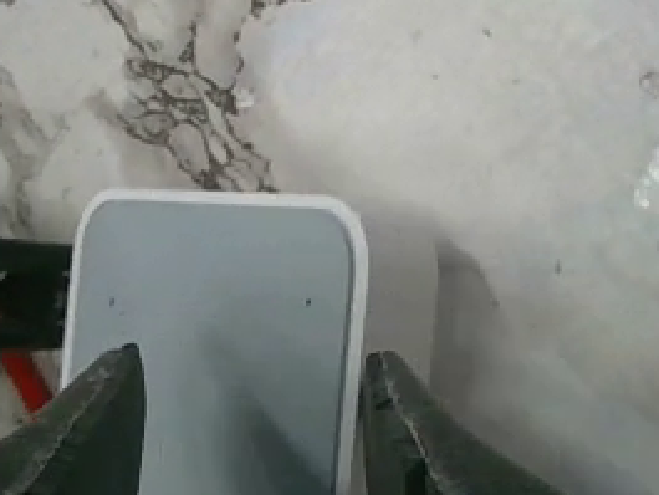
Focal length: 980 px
**Hey, which is nearer the camera, the spot at (630, 337) or the spot at (28, 58)?**
spot at (630, 337)

**What's the range from the camera to the spot at (516, 38)? Measure in centimeters. Number only.**
18.3

**The spot at (324, 170) is how far from the camera? Measure in centimeters. Number only.**
20.1

**Find which of the spot at (381, 259) and the spot at (1, 401) lies farther from the camera.**
spot at (1, 401)

